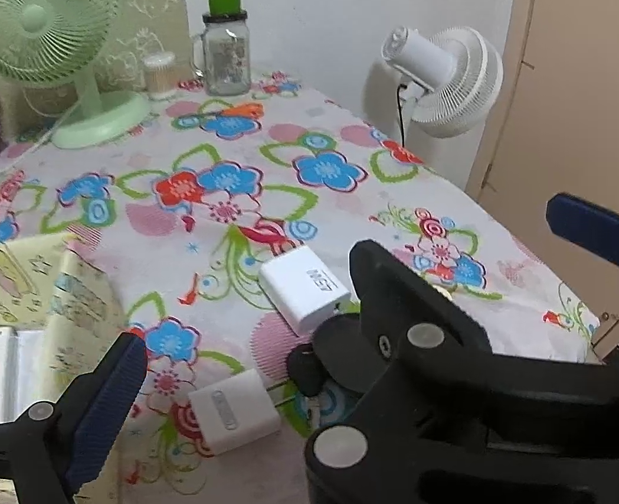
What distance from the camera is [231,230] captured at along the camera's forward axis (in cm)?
31.0

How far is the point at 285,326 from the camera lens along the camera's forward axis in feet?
0.866

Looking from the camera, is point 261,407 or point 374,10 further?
point 374,10

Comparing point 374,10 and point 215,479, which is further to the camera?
point 374,10

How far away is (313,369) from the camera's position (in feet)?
0.756

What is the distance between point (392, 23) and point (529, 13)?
21.83 inches

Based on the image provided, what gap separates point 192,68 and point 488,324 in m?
0.647

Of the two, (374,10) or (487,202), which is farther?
(487,202)

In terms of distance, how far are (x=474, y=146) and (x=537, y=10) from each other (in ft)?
1.976

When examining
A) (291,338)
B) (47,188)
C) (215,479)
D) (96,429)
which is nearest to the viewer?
(96,429)

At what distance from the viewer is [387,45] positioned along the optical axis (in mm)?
702

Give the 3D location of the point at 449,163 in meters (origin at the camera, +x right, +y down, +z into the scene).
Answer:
(0.541, -0.327, 1.284)

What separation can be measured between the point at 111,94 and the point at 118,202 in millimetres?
321

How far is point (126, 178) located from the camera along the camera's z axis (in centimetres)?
38.1

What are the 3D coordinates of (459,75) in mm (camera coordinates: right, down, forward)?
(338, -379, 680)

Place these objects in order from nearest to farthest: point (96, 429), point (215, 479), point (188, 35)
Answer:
point (96, 429) → point (215, 479) → point (188, 35)

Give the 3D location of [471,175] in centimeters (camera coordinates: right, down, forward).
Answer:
(66.7, -30.2, 135.9)

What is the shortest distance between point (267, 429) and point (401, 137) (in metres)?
0.766

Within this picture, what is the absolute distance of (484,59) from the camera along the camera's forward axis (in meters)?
0.626

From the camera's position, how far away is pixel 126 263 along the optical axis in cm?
29.1

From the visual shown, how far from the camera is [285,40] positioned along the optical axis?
0.672 metres

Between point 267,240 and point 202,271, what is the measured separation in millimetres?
62

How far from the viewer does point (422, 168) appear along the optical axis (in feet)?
1.388
